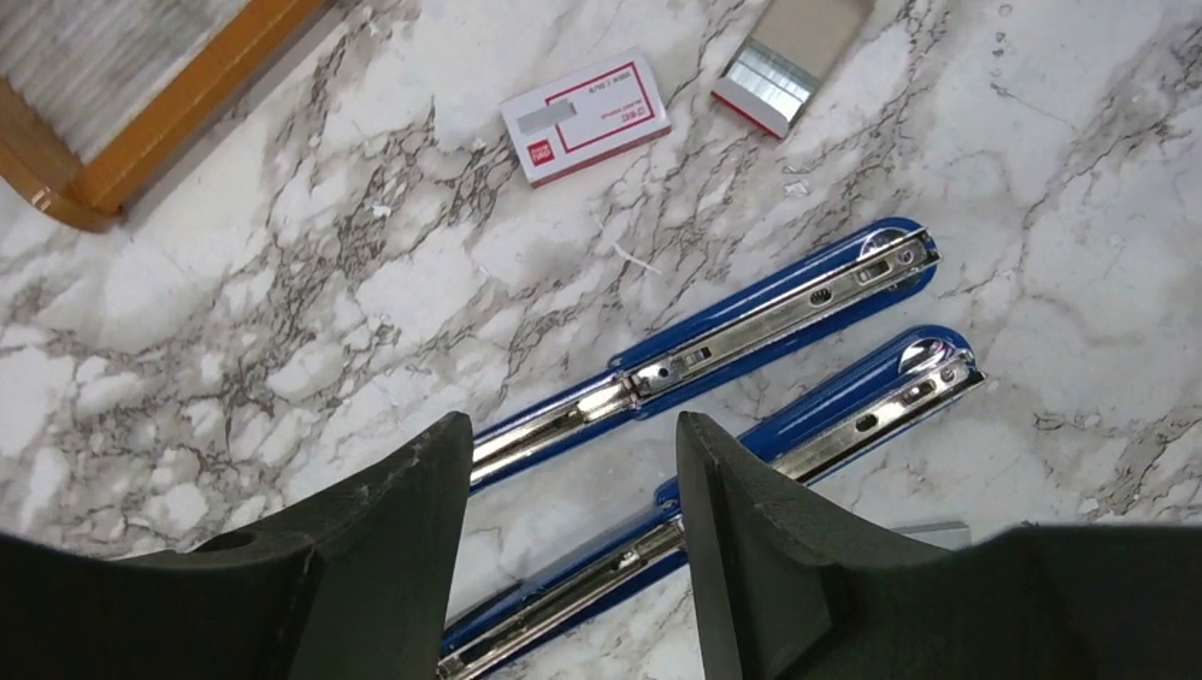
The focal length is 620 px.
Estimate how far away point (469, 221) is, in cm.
28.5
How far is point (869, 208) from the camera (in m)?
0.275
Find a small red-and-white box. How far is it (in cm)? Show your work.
Pixel: (581, 119)
Opposite edges: (515, 146), (657, 88)
Span in the image = √((657 - 515)² + (146 - 88)²) = 153 px
Real span ≈ 6.7 cm
Depth = focal length × real span / span in the image = 620 × 6.7 / 153 = 27.2 cm
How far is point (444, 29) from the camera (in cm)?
28.5
